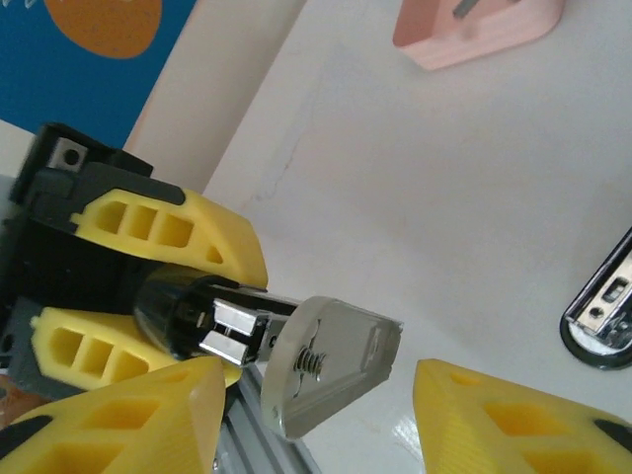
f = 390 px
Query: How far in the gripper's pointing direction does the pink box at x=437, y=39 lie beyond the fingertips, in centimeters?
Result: About 28.0 centimeters.
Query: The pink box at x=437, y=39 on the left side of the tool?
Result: Nope.
